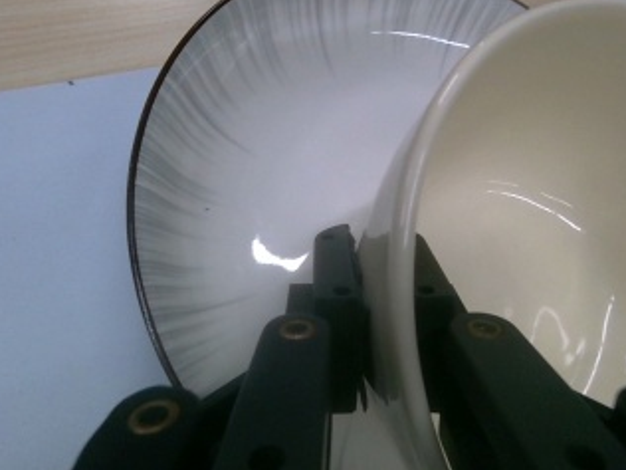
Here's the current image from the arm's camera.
Query: Between the plate at (x=242, y=145) and point (x=615, y=66), what's closest to the camera? Tell me briefly.
Result: Point (x=615, y=66) is closer to the camera.
Query: Is the bowl at (x=579, y=195) in front of point (x=401, y=302), as seen from the camera?
Result: No
Query: which one closer to camera, point (x=468, y=363) or point (x=484, y=215)? Tell me briefly.
Result: Point (x=468, y=363).
Query: Depth reading at point (x=523, y=244)? Tell me briefly.
Result: I'd say 0.118 metres.
Query: For this image, determine the depth of point (x=183, y=244). Tell me briefly.
Result: 0.108 metres or so.
Query: Guess how far point (x=163, y=242) is from the lens. Tell me briefly.
Result: It's 0.102 metres away.
